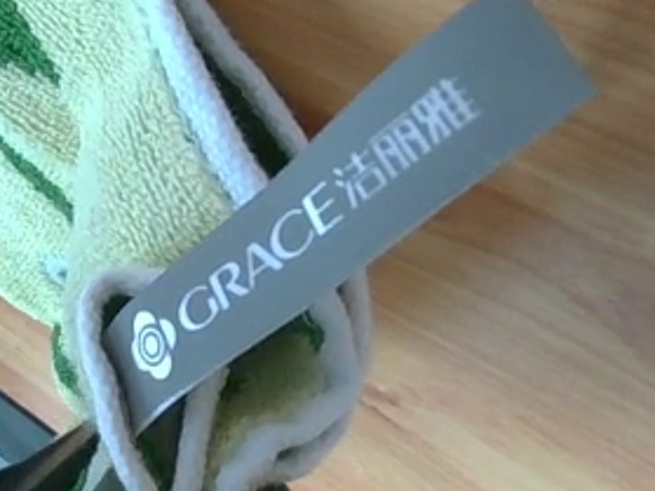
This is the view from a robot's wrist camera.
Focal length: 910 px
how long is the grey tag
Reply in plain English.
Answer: The maximum extent of the grey tag is roughly 5.9 cm.
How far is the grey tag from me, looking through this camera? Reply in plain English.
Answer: The range from the camera to the grey tag is 8.1 cm.
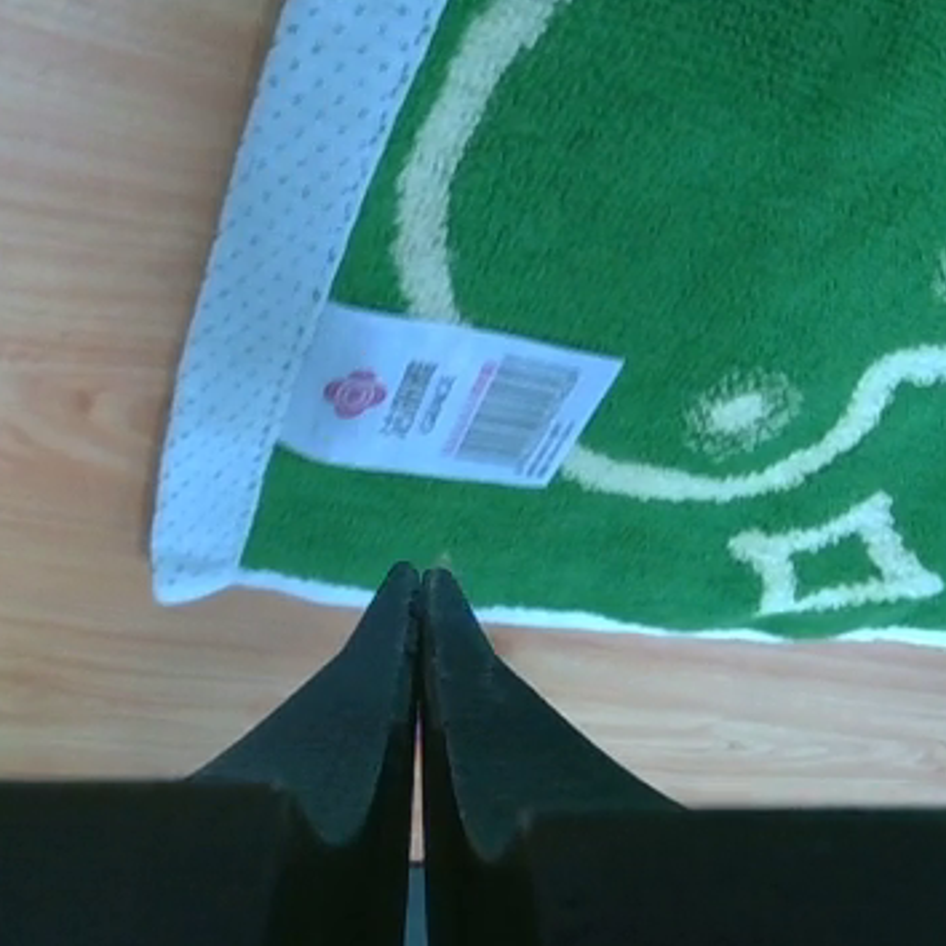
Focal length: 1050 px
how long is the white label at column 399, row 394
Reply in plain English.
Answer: The maximum extent of the white label at column 399, row 394 is roughly 4.8 cm.
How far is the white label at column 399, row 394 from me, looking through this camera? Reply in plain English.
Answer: The range from the camera to the white label at column 399, row 394 is 16.2 cm.
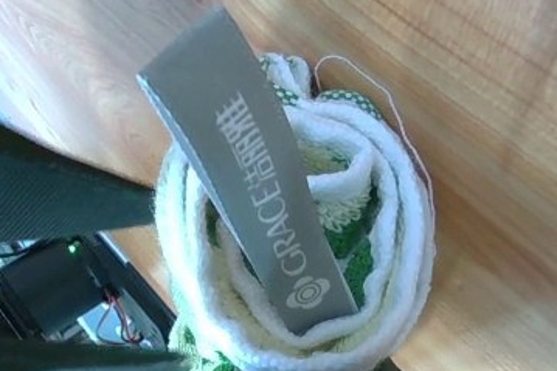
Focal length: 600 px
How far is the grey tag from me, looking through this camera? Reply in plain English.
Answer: The range from the camera to the grey tag is 7.9 cm.
